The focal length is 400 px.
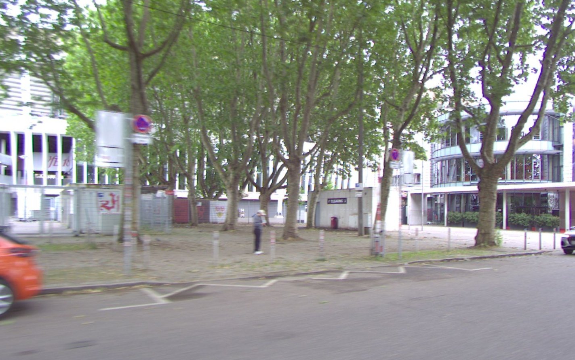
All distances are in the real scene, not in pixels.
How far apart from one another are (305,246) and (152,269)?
27.7ft

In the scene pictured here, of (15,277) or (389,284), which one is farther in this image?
(389,284)

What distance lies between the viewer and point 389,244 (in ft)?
60.8

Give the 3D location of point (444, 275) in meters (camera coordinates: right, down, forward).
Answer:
(3.88, 2.29, 9.88)

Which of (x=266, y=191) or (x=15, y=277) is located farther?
(x=266, y=191)

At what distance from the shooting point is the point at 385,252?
1455 centimetres

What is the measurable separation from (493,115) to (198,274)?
16261 millimetres

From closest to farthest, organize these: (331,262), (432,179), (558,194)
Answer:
1. (331,262)
2. (558,194)
3. (432,179)

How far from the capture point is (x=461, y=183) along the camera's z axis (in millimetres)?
49199

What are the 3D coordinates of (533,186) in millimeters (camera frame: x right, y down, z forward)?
(26623, 777, 44142)

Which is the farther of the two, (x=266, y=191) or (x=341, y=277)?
(x=266, y=191)

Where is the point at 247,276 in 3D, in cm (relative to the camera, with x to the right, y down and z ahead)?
(-96, 224, 944)

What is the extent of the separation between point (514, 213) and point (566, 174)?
10266mm

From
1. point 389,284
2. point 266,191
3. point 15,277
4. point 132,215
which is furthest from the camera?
point 266,191

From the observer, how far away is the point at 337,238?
21.1m

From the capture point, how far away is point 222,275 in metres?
9.58

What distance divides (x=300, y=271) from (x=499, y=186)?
4090 centimetres

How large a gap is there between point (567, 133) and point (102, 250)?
51622 millimetres

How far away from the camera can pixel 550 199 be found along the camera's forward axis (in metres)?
48.4

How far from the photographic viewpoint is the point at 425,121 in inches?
1203

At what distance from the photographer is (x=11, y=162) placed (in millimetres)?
58103

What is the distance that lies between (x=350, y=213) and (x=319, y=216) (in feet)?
15.7

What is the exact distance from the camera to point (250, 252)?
14219mm
